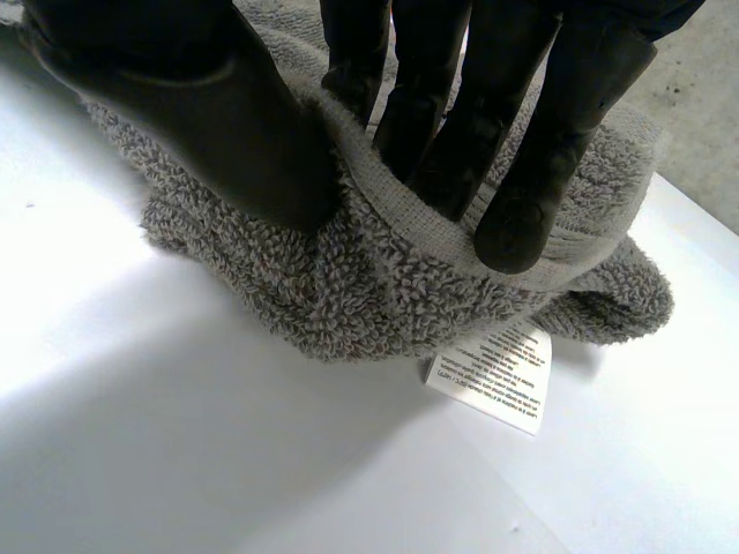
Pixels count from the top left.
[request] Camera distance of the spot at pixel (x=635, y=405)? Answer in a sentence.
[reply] I'd say 0.191 m.
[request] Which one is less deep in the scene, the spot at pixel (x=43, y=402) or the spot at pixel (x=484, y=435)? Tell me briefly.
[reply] The spot at pixel (x=43, y=402).
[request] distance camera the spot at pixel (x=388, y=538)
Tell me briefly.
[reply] Estimated at 0.119 m.
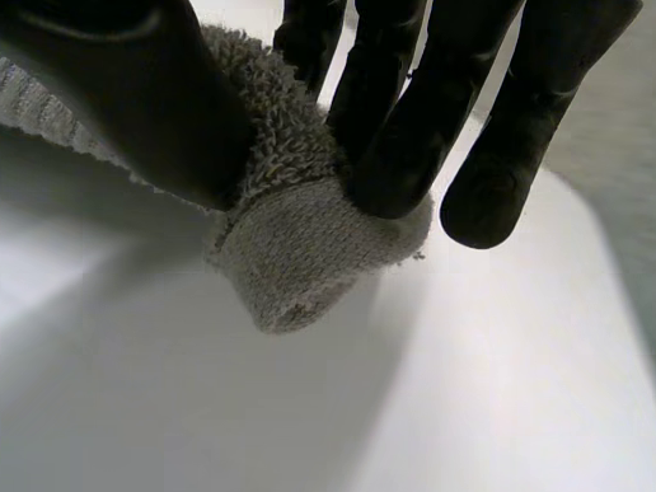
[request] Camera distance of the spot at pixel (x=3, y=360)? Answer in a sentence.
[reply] I'd say 0.118 m.
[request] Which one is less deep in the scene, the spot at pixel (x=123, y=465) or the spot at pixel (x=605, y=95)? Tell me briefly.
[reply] The spot at pixel (x=123, y=465).
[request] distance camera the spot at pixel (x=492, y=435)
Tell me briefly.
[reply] Estimated at 0.196 m.
